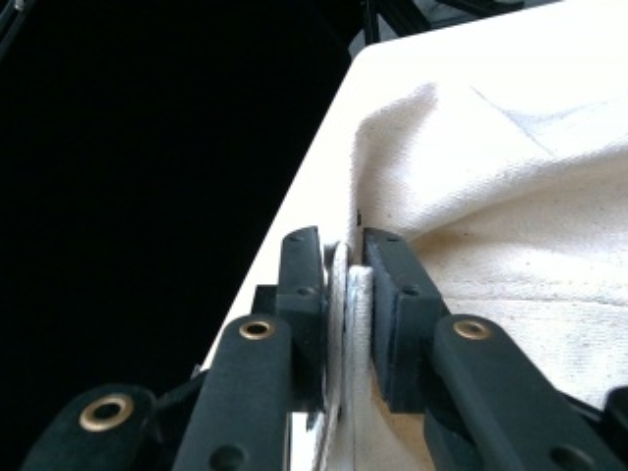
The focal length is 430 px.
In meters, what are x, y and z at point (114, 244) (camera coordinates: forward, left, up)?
(1.110, 0.527, -0.024)

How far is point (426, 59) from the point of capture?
500 mm

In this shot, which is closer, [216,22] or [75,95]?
[75,95]

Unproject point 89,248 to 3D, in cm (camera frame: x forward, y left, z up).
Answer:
(107.1, 57.6, -3.3)

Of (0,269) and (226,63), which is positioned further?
(226,63)

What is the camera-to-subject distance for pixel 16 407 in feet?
3.462

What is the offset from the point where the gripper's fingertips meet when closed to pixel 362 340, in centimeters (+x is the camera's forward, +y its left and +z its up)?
(-2.4, -0.4, -1.3)

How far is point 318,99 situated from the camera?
1437mm

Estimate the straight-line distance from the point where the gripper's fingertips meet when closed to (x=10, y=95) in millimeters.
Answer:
1068

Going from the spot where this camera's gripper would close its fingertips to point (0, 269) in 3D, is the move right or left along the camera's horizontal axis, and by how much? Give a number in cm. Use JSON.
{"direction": "left", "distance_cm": 73.0}

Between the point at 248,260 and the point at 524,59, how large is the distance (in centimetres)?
110.2

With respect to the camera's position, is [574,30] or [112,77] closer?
[574,30]

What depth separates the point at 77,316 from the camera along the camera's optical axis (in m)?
1.094

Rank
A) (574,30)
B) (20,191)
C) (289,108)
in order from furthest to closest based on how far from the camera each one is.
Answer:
(289,108)
(20,191)
(574,30)

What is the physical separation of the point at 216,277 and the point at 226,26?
73.3cm

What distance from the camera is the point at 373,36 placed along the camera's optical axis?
1488 mm

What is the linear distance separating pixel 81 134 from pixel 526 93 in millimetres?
971

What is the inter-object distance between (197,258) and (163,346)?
0.944ft

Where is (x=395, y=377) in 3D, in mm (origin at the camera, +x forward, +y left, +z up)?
(81, -15, -27)

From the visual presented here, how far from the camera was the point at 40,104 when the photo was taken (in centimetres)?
93.1

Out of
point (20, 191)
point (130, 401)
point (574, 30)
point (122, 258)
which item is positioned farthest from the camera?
point (122, 258)

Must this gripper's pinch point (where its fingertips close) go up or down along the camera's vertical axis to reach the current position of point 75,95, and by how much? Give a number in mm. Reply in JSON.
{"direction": "up", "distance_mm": 335}

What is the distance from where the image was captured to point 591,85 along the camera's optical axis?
350mm

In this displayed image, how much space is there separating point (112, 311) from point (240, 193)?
1.634ft

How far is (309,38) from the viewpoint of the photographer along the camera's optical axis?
135.5 centimetres

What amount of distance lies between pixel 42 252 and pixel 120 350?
0.359m

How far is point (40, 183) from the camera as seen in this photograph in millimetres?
967
